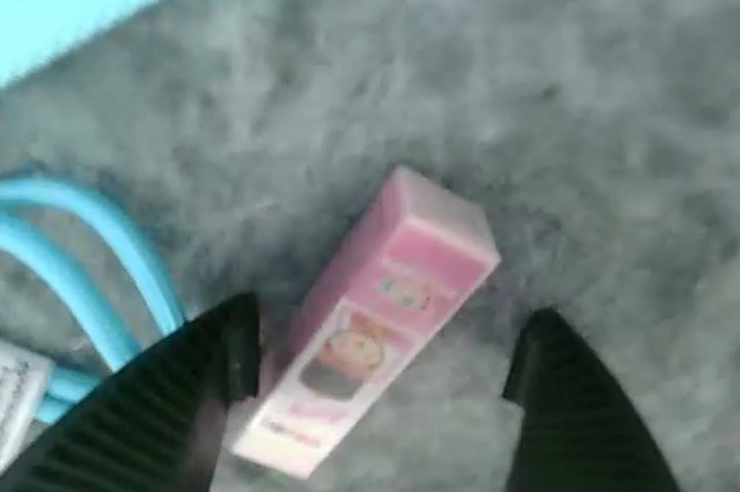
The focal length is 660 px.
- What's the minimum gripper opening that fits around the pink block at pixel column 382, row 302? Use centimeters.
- 2.1 centimeters.
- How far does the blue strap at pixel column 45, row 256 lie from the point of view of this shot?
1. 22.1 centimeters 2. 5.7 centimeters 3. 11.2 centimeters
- 3. 11.2 centimeters
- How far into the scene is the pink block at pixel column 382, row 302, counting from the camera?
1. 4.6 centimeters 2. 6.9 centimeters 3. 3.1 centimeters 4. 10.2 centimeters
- 4. 10.2 centimeters
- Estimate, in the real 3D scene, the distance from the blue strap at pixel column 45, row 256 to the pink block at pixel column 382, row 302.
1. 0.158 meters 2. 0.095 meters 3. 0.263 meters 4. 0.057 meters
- 4. 0.057 meters
